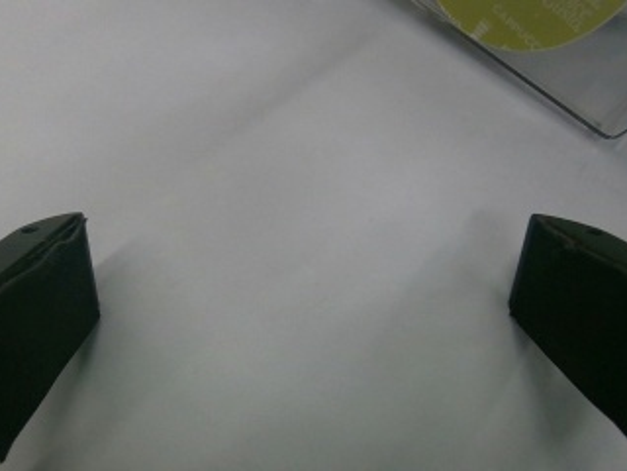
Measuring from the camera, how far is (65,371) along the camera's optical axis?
8.6 cm

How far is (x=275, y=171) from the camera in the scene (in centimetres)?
10.9

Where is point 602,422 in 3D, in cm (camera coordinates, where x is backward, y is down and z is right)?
(-9.2, 3.8, 5.9)

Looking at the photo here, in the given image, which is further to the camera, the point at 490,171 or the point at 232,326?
the point at 490,171

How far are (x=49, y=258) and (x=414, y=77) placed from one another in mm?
106

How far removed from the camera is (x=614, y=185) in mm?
117

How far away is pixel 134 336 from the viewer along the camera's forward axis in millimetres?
90

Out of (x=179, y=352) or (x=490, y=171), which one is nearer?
(x=179, y=352)

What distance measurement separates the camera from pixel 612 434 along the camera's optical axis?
9.1 cm

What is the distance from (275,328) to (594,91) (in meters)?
0.11

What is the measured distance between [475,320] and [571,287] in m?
0.03

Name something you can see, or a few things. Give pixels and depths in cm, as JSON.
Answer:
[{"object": "box", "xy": [606, 89], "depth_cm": 12.9}]

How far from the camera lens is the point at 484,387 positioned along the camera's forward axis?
0.306 ft

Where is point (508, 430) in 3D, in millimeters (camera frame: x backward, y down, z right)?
(-91, 40, 40)

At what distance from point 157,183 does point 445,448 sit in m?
0.09

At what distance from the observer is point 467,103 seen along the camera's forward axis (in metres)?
0.12

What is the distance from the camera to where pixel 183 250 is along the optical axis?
9.9 cm
